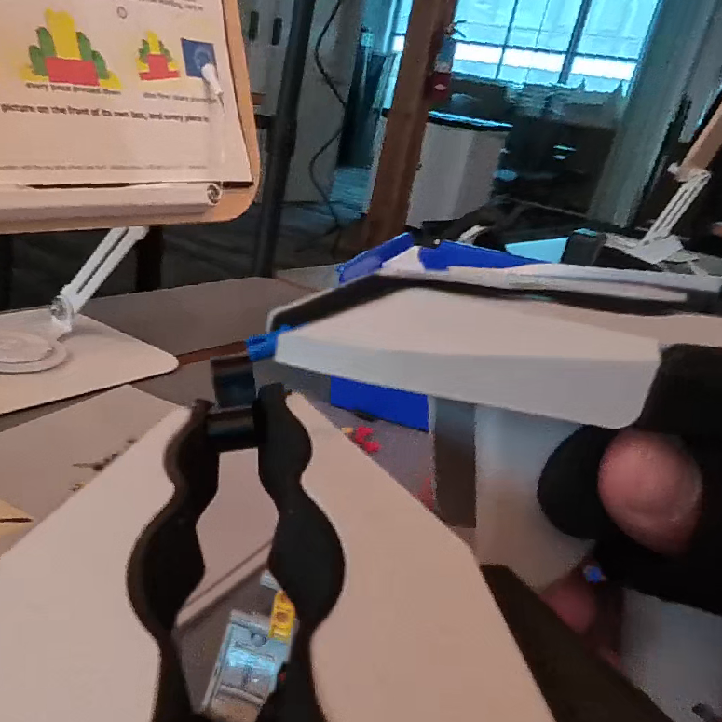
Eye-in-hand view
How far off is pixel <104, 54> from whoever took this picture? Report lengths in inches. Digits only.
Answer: 19.2
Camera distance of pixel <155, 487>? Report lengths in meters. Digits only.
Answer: 0.105
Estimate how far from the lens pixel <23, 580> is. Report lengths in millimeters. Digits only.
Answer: 84
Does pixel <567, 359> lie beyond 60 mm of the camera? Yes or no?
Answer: Yes.
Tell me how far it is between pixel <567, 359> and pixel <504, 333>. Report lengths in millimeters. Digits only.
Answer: 11
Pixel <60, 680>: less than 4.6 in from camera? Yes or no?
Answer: Yes.
